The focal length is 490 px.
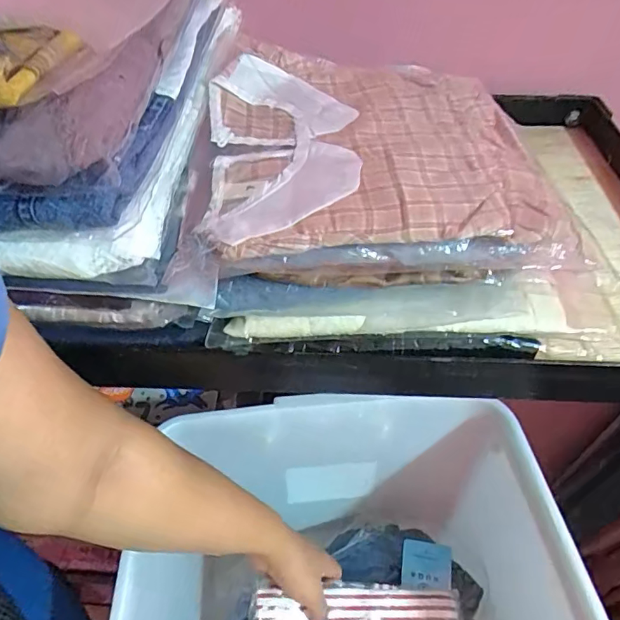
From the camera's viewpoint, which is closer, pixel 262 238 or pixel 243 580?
pixel 262 238

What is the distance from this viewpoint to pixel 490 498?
535mm

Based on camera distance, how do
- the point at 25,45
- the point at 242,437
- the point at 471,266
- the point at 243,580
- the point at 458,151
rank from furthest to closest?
the point at 243,580 > the point at 242,437 > the point at 458,151 > the point at 471,266 > the point at 25,45

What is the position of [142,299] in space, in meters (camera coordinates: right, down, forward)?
(-0.105, -0.007, 0.305)

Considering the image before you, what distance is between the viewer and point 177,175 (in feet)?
1.097

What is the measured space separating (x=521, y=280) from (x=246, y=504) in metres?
0.288

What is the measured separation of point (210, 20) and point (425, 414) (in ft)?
1.340

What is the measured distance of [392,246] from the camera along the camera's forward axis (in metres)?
0.284

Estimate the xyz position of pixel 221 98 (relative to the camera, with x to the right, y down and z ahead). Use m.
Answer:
(-0.066, -0.157, 0.361)

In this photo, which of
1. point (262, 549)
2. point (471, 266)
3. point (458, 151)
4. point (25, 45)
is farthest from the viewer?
point (262, 549)

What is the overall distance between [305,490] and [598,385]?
382 mm

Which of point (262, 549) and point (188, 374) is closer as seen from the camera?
point (188, 374)

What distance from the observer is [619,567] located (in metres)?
1.001

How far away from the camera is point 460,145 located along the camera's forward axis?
0.338m

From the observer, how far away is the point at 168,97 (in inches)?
12.88

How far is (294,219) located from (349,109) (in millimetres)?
147

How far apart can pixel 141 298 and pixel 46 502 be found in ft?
0.449

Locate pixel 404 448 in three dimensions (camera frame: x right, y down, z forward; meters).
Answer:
(0.107, 0.157, 0.552)

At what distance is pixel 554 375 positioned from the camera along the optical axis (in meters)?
0.337

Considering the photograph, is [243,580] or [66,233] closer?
[66,233]

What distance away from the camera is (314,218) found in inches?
11.00

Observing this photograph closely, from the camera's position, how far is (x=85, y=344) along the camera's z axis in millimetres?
353
